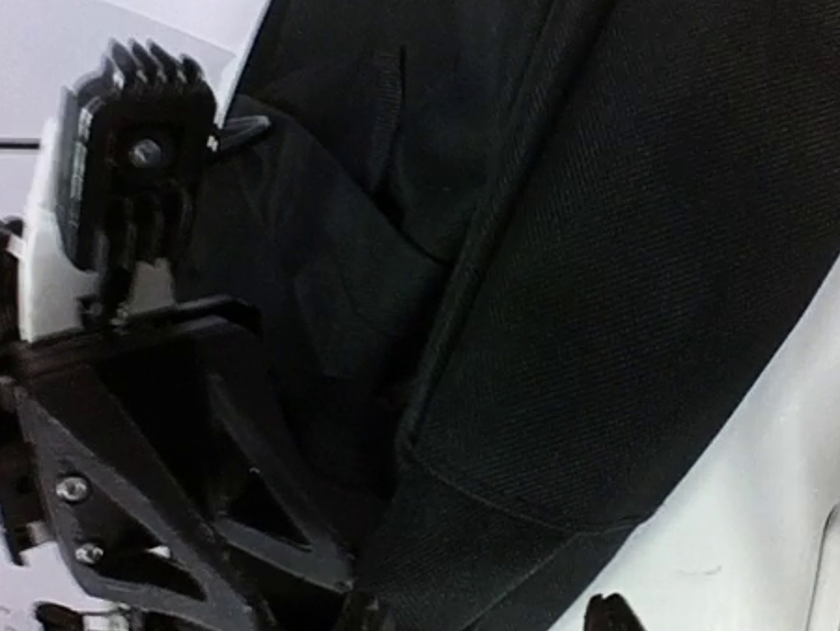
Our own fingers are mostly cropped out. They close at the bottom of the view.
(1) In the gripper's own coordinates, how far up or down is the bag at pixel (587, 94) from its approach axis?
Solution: 6.7 cm up
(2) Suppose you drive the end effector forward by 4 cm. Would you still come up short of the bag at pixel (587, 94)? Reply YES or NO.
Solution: YES
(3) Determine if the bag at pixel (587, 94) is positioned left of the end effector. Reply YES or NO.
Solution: NO
